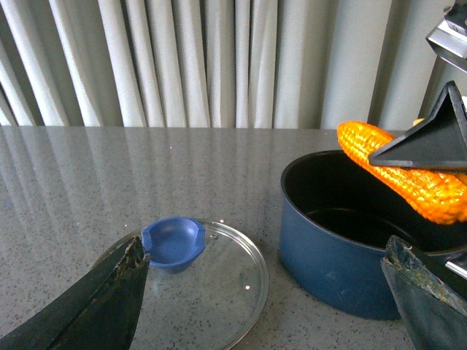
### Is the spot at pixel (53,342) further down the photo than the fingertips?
Yes.

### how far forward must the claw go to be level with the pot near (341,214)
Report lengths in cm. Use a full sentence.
Projected onto the approach axis, the distance from the fingertips to the pot near (341,214) comes to 22.2 centimeters.

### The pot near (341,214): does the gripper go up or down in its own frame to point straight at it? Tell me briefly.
Go down.

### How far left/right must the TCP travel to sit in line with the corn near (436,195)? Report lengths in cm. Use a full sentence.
The side-to-side move that centers the gripper on the corn near (436,195) is 11.3 centimeters to the right.

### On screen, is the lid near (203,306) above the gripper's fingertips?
No.

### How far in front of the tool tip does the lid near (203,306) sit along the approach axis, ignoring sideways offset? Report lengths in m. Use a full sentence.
The axial distance from the jaws to the lid near (203,306) is 0.088 meters.

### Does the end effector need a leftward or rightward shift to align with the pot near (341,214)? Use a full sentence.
With respect to the fingers, the pot near (341,214) is located on the right.

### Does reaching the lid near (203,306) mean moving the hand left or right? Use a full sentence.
Relative to the end effector, the lid near (203,306) falls on the left.

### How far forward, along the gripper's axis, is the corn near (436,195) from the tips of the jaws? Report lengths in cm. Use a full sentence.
Looking down the gripper's axis, the fingertips are behind the corn near (436,195) by 6.7 centimeters.

